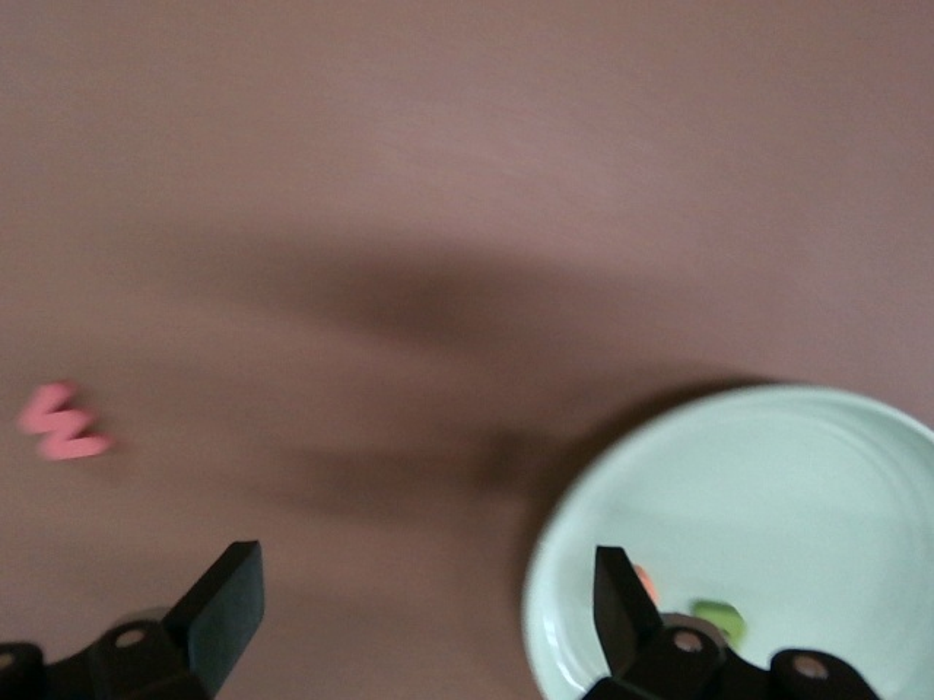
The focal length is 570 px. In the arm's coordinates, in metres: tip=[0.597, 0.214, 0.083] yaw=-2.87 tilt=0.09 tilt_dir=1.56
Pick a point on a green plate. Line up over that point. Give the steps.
Green plate: at (788, 498)
Spot straight below the gripper: (448, 448)
Offset right in the picture ≈ 0.150 m
Offset up in the picture ≈ -0.022 m
Picture right, in the arm's axes = (cos(yaw), sin(yaw)) = (cos(-2.87), sin(-2.87)) = (-0.963, -0.268)
Picture up, in the arm's axes = (-sin(yaw), cos(yaw)) = (0.268, -0.963)
Move = offset right × picture right + offset up × picture up = 0.150 × (-0.963, -0.268) + (-0.022) × (0.268, -0.963) = (-0.150, -0.019) m
Goal = tip + move = (0.597, 0.214) + (-0.150, -0.019) = (0.447, 0.195) m
Length of the move = √((-0.150)² + (-0.019)²) = 0.151 m
Already lined up (within 0.02 m)? 0.151 ≥ 0.02, so no
